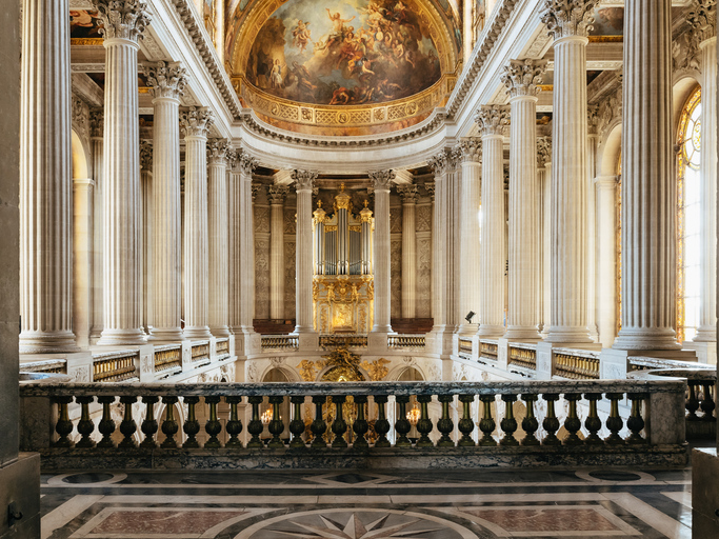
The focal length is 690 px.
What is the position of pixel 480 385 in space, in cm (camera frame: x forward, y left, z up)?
(699, -123, -118)

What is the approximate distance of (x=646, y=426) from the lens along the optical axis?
7.18m

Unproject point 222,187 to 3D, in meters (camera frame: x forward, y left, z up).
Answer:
(29.56, 5.92, 3.53)

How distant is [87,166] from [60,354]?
15921 mm

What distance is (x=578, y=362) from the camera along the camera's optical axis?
50.7 feet

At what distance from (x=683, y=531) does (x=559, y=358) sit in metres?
11.9

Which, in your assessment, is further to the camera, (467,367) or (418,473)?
(467,367)

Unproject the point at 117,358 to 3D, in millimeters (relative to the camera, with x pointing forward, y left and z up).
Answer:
(15211, 5402, -1985)

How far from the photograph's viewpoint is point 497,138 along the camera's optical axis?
26.0 m

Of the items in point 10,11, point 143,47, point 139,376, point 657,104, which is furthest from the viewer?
point 143,47

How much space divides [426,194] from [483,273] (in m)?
14.5

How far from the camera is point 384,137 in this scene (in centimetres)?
3503

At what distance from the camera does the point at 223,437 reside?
23.2 m

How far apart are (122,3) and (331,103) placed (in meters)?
20.1

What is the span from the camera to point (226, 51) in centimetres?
3094

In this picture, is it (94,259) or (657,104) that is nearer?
(657,104)

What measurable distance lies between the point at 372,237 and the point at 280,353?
8.44 m

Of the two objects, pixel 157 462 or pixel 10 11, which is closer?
pixel 10 11

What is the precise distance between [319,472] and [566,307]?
11.9 meters

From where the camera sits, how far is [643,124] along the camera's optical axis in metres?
12.9

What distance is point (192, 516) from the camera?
532 centimetres

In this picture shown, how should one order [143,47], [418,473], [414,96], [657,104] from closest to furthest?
1. [418,473]
2. [657,104]
3. [143,47]
4. [414,96]

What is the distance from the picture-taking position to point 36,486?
432cm
